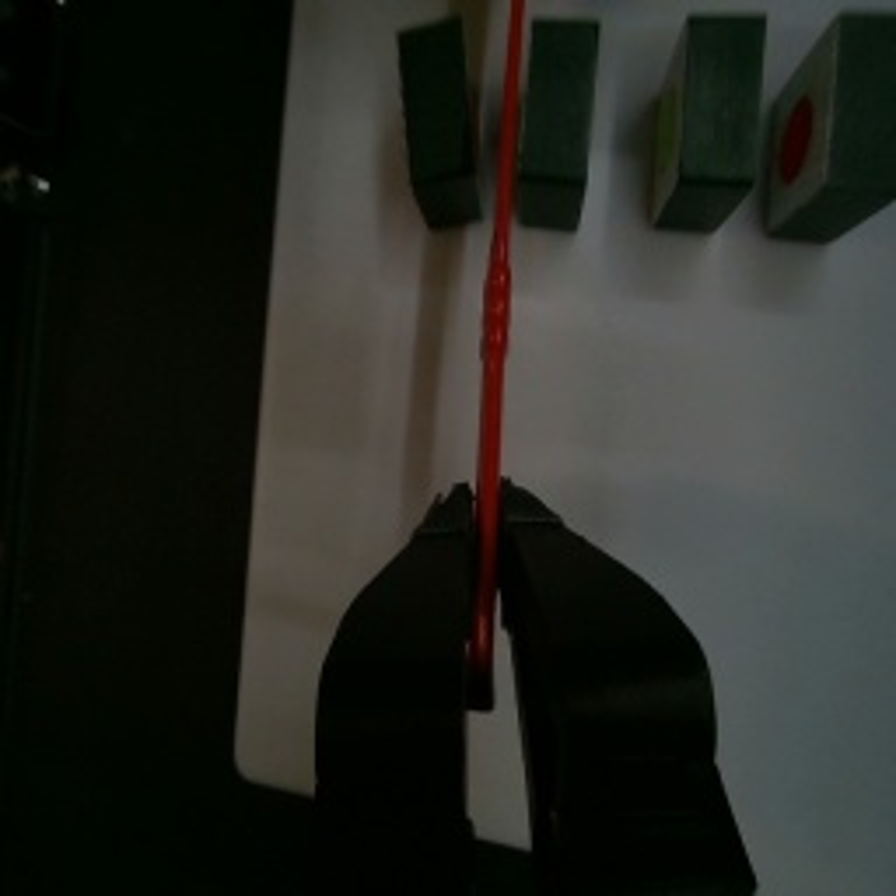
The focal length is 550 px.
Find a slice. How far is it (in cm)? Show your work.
Position in the image: (449, 124)
Endpoints: (408, 126), (471, 120)
Apparent size = √((471 - 408)² + (126 - 120)²) = 63 px
Actual size ≈ 2.1 cm
Distance = focal length × actual size / apparent size = 550 × 2.1 / 63 = 18.3 cm
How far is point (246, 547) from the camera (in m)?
0.228
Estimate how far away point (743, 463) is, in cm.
19.9
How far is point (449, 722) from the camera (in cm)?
7.1
